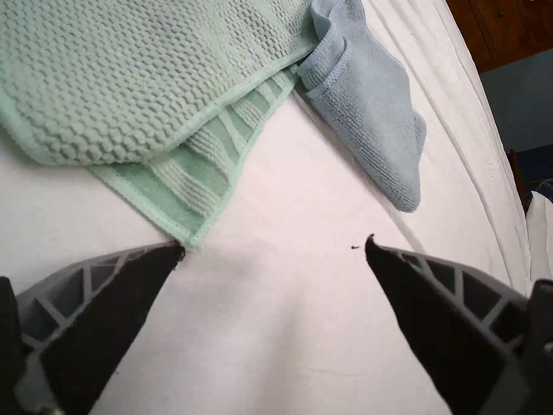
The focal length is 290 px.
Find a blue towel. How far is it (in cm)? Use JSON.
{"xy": [357, 86], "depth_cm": 18.7}
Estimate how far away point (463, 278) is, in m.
0.075
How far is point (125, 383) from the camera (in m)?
0.088
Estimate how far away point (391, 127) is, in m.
0.233
